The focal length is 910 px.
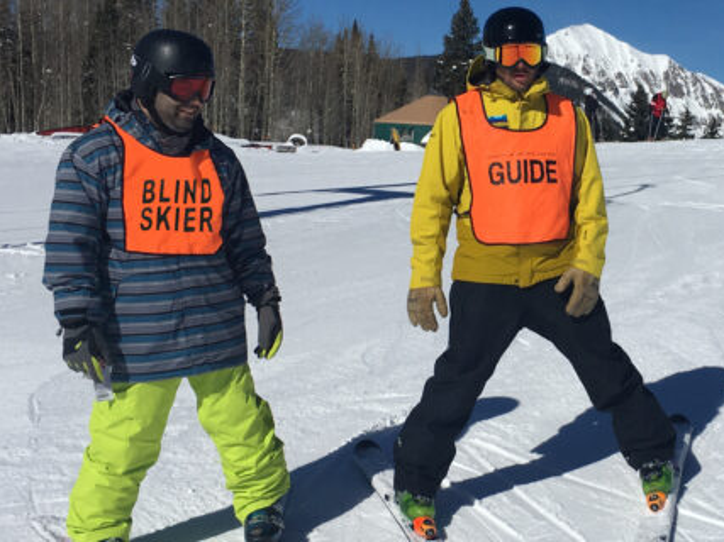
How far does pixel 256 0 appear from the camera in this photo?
45.2m

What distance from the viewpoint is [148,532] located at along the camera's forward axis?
304 centimetres

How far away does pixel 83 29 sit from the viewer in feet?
172

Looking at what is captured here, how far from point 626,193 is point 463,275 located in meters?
9.08

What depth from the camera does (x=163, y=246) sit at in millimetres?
2583

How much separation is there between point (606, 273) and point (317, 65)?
172 ft

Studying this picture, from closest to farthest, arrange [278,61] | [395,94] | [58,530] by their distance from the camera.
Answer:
[58,530] → [278,61] → [395,94]

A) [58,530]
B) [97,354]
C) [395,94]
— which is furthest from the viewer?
[395,94]

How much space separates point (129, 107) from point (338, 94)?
57.5 meters

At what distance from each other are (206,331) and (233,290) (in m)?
0.15

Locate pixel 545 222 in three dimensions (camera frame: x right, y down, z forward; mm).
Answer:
(533, -142, 2636)

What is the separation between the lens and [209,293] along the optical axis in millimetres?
2660

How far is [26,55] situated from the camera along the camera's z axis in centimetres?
5145

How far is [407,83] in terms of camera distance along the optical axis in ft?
236

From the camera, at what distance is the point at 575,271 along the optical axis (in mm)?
2625

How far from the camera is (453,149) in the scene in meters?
2.67

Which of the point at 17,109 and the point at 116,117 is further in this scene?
the point at 17,109

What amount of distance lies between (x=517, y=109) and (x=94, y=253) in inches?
47.5

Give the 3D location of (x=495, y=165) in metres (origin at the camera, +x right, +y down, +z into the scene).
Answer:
(0.39, -0.31, 2.63)

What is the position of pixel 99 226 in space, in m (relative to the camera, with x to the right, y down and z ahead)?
(-0.66, -0.12, 2.54)

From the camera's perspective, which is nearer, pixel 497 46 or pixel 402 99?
pixel 497 46

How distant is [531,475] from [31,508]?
1645 mm

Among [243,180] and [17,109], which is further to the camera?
[17,109]
